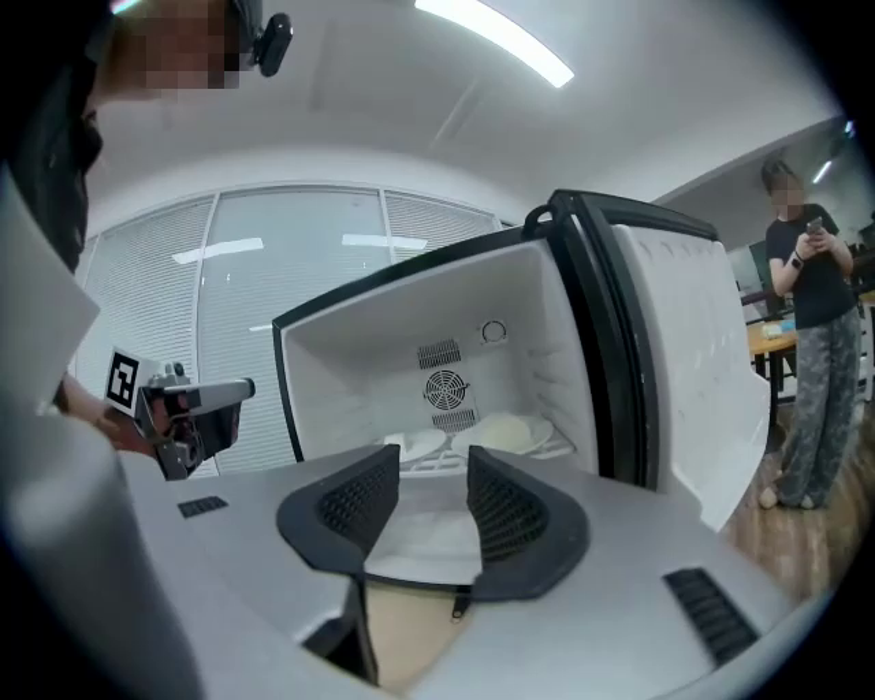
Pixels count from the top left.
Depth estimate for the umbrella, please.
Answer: The camera can't see the umbrella from here.
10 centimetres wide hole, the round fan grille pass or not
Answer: yes
